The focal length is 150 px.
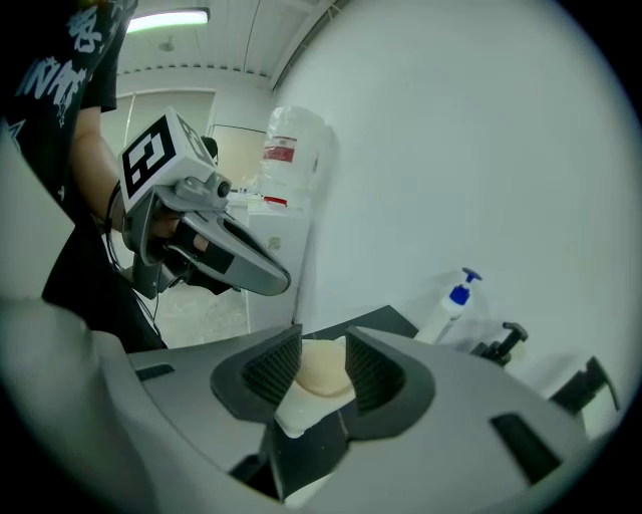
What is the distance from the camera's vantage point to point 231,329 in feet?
3.876

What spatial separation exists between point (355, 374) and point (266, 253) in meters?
0.127

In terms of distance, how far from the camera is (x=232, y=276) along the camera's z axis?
11.2 centimetres

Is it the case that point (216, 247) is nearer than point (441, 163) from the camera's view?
Yes

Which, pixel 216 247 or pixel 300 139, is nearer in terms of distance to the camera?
pixel 216 247

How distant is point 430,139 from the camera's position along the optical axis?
0.813 feet

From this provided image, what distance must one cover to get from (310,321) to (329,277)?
1.044ft

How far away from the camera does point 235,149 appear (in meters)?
2.053

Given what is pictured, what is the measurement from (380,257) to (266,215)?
468mm

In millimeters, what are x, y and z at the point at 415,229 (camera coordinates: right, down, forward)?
(210, -58, 308)

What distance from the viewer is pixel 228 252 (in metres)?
0.104

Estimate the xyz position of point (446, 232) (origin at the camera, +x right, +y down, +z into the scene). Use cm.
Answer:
(24.7, -4.5, 25.1)

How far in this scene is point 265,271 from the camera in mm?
123

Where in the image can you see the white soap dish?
[296, 414]

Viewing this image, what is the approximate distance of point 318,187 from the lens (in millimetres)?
669

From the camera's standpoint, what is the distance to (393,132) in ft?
1.067

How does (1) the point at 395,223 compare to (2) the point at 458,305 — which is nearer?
(2) the point at 458,305

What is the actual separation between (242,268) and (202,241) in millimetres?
38
